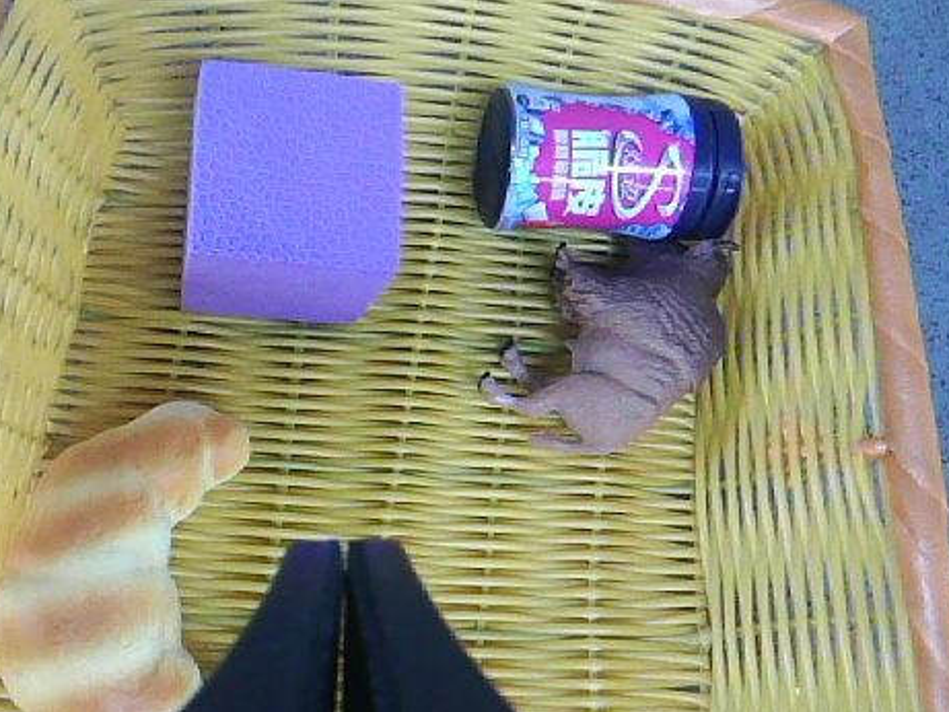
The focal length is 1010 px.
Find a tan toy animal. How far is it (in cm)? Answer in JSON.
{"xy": [649, 340], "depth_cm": 32.2}
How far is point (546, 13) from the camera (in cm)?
33.6
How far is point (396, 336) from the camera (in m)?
0.342
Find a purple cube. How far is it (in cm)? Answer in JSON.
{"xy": [297, 167], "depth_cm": 29.0}
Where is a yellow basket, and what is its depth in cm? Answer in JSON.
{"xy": [709, 608], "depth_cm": 32.5}
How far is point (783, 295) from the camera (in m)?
0.335
